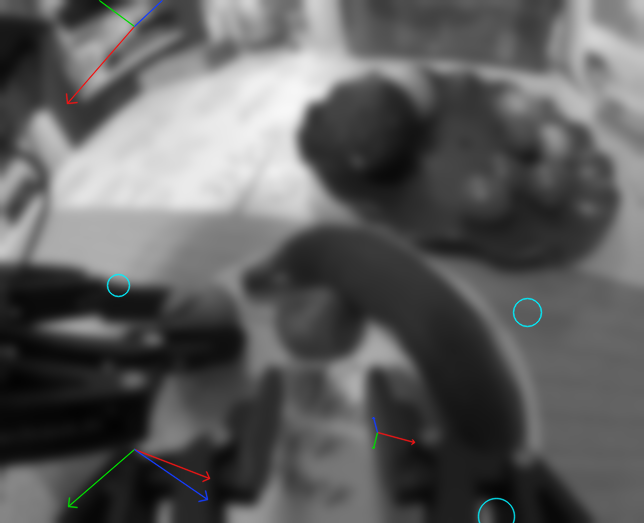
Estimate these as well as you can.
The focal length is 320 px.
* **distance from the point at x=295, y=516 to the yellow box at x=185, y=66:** 63 cm
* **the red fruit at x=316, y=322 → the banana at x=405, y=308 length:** 3 cm
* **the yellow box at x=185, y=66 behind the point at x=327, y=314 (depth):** 34 cm
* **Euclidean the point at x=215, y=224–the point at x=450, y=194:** 15 cm
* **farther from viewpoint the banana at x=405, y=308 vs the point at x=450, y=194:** the point at x=450, y=194
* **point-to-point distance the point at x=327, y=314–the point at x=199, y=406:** 8 cm
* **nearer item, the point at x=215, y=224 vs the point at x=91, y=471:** the point at x=91, y=471
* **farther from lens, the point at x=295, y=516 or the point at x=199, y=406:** the point at x=199, y=406
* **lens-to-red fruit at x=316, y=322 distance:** 12 cm
